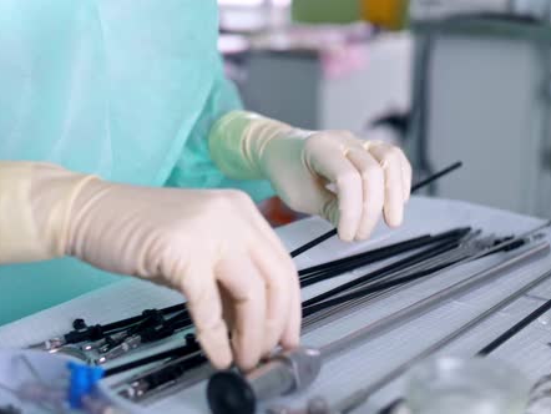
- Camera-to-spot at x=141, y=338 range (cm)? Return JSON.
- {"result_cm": 88.4}
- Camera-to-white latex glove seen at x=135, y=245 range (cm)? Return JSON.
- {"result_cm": 82.5}
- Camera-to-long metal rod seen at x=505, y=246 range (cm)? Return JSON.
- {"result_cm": 105.5}
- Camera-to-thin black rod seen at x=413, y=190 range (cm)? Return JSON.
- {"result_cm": 107.7}
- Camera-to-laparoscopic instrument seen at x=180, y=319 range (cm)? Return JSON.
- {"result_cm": 91.0}
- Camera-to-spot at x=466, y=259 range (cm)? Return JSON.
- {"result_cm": 104.0}
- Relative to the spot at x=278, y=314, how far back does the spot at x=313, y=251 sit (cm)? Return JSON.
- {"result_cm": 25.1}
